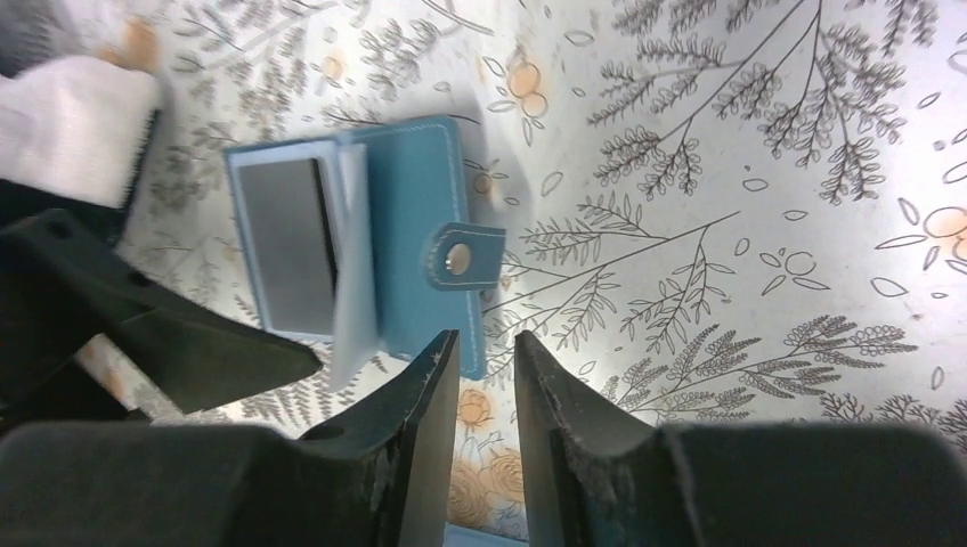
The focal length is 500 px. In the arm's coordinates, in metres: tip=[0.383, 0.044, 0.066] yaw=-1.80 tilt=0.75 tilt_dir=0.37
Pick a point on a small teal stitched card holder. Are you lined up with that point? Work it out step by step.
Small teal stitched card holder: pixel (438, 253)
Where the gripper would land, going straight down: (555, 288)
Offset right in the picture ≈ -0.017 m
Offset up in the picture ≈ 0.025 m
Picture right, in the arm's axes = (cos(yaw), sin(yaw)) = (cos(-1.80), sin(-1.80)) = (-0.227, -0.974)
Picture up, in the arm's axes = (-sin(yaw), cos(yaw)) = (0.974, -0.227)
Move = offset right * picture right + offset up * picture up = -0.017 * (-0.227, -0.974) + 0.025 * (0.974, -0.227) = (0.028, 0.011) m
Target = tip + move = (0.383, 0.044) + (0.028, 0.011) = (0.411, 0.055) m
Distance to move = sqrt(0.028^2 + 0.011^2) = 0.030 m
Lined up (within 0.02 m)? 0.030 >= 0.02, so no
